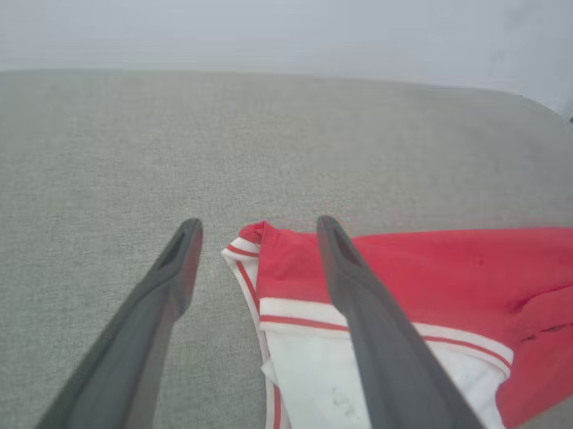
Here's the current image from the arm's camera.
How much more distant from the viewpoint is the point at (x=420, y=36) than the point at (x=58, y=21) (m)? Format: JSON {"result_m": 0.186}
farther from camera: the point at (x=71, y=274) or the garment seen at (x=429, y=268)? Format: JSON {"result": "garment seen at (x=429, y=268)"}
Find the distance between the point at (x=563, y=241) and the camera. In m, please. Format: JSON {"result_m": 0.279}
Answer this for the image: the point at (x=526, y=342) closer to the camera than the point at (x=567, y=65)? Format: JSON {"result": true}
